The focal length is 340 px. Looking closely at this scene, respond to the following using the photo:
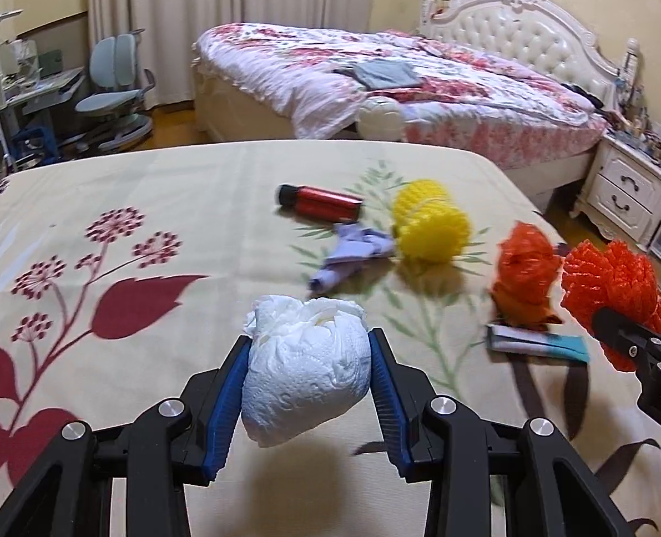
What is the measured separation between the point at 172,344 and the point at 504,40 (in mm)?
2727

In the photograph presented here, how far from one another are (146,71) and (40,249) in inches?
87.58

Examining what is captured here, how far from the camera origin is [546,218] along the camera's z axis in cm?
156.7

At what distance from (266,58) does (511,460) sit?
3.863ft

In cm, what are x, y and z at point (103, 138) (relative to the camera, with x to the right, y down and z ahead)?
(-153.5, -88.6, 182.2)

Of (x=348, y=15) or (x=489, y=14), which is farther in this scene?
(x=348, y=15)

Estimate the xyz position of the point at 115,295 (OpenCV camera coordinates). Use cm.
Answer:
(-14.7, 2.0, 20.0)

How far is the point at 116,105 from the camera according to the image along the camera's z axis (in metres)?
1.641

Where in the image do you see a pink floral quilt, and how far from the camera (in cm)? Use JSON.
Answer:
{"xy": [453, 88], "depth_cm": 79.6}

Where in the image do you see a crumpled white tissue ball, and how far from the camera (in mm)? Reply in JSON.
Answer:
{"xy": [308, 374], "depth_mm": 95}

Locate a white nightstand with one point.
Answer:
(630, 191)

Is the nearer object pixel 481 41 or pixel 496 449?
pixel 496 449

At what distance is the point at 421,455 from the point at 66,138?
2935mm

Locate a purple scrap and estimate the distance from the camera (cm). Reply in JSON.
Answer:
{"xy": [352, 258], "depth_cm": 21.8}

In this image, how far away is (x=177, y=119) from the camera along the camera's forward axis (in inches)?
88.03

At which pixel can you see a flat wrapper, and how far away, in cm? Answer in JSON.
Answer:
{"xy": [535, 345], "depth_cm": 18.7}

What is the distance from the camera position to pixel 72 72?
4.984 ft

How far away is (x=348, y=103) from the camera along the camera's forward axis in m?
0.637

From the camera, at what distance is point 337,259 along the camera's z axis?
217 millimetres

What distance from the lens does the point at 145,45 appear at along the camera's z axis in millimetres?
1897

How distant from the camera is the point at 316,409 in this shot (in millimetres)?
96

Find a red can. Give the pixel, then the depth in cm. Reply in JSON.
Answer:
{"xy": [320, 203], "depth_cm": 26.8}
